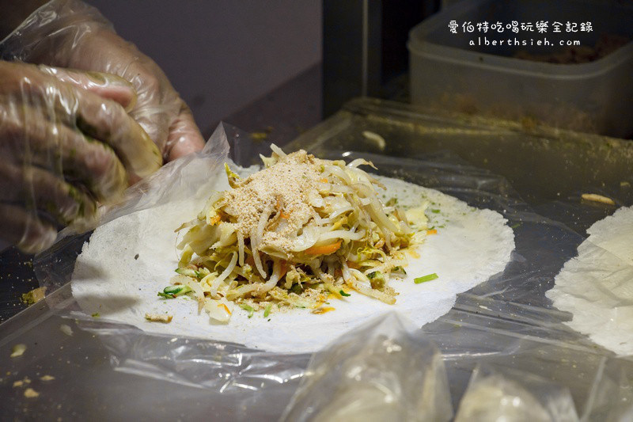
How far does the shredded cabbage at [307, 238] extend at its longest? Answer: Around 15.5 centimeters long.
